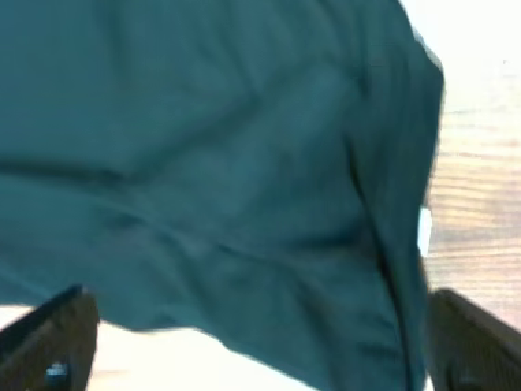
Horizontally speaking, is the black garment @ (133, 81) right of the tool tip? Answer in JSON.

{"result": false}

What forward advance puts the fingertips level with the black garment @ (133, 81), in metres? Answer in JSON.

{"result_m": 0.234}

